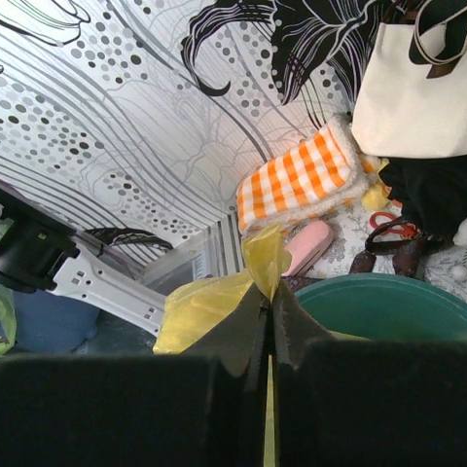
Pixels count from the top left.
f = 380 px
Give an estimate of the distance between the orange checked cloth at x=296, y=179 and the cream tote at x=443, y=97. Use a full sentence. Going straight from the orange checked cloth at x=296, y=179 to the cream tote at x=443, y=97 covers 27.9 centimetres.
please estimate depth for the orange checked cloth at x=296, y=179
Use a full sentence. The z-distance from the camera to the orange checked cloth at x=296, y=179 is 70.8 centimetres.
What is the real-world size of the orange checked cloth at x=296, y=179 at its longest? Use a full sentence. The overall length of the orange checked cloth at x=296, y=179 works out to 26.0 centimetres.
